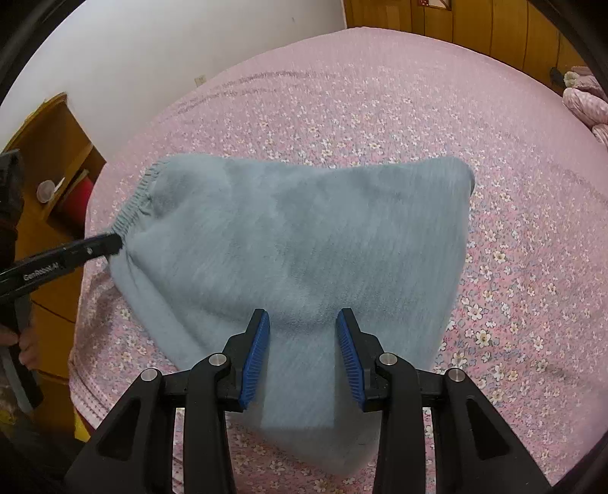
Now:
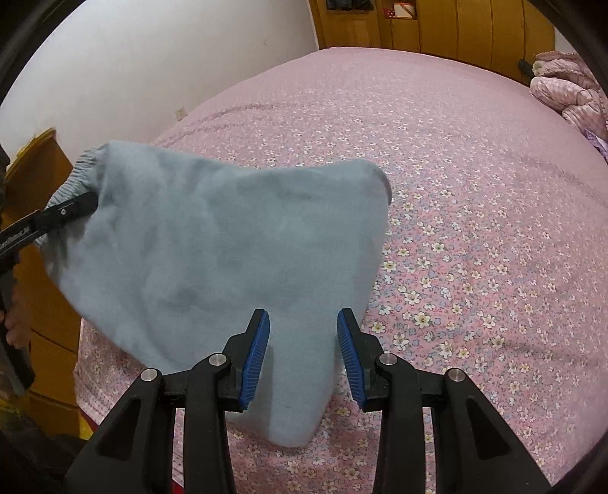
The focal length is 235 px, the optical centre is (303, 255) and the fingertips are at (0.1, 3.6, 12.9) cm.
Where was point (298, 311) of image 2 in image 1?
[369, 324]
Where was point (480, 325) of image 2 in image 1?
[531, 347]
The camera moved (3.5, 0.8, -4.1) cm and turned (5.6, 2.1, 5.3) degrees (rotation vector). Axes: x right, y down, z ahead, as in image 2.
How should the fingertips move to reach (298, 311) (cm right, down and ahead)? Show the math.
Match in image 1: (369, 324)
Lens distortion: small
Without the rotation = (369, 324) rotated by (-5.6, -2.1, -5.3) degrees = (369, 343)
Parallax in x = 369 − 298 = 71 px
Pixels from centre = 369 − 303 = 66 px
Depth = (focal length × move right − pixels from centre × move ahead) / parallax = (235 × 3.5 − 66 × (-4.1)) / 71 = (822.5 − (-270.6)) / 71 = 1093.1 / 71 = 15.4 cm
Right of the camera = (x − centre x) × depth / focal length = (298 − 303) × 15.4 / 235 = -0.3 cm
Down from the camera = (y − centre y) × depth / focal length = (311 − 255) × 15.4 / 235 = 3.7 cm
From the fingertips = (right, down, depth) − fingertips = (-0.3, 3.7, 15.4) − (0.1, 3.6, 12.9) = (-0.4, 0.1, 2.5) cm
Between the fingers? no
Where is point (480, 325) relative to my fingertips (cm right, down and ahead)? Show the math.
Match in image 1: (531, 347)
Lens distortion: too large to triangulate
Depth by eye ≈ 14.5 cm
Right of the camera ≈ 14.5 cm
Down from the camera ≈ 5.8 cm
From the fingertips = (right, down, depth) − fingertips = (14.5, 5.8, 14.5) − (0.1, 3.6, 12.9) = (14.4, 2.2, 1.6) cm
Between the fingers? no
